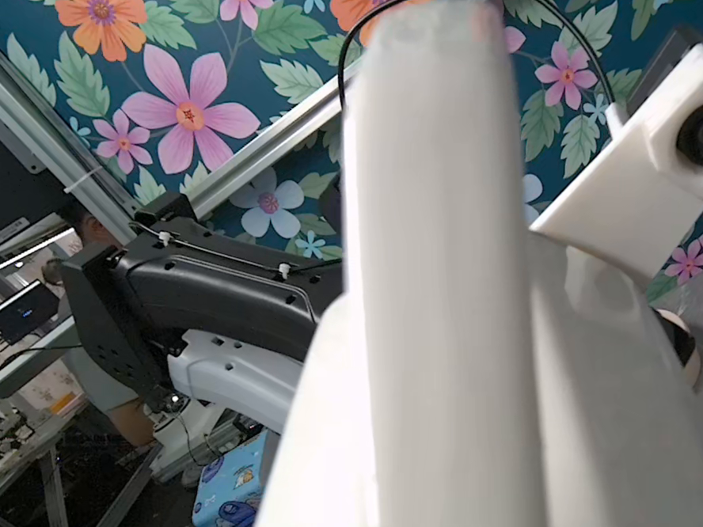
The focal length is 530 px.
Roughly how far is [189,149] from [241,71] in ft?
0.359

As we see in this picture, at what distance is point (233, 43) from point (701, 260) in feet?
2.039

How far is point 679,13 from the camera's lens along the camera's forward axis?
549 mm

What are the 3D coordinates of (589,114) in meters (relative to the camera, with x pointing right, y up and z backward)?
(0.285, 0.170, -0.606)

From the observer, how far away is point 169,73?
2.273ft

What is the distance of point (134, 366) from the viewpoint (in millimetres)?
436

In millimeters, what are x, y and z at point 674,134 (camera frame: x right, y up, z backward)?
(101, 39, -152)

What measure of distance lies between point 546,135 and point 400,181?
628 millimetres

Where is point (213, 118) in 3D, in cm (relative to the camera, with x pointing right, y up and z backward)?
(-14.3, 15.2, -70.0)

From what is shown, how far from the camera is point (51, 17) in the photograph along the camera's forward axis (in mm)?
699

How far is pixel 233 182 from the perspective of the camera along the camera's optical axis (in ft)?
2.242

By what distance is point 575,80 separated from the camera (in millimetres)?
598

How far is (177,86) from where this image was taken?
2.285 ft

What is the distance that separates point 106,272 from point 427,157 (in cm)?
38.2

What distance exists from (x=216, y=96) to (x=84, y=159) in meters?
0.166

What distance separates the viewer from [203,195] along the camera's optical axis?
0.703 metres

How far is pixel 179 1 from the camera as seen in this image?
665 millimetres

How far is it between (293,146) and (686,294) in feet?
1.587
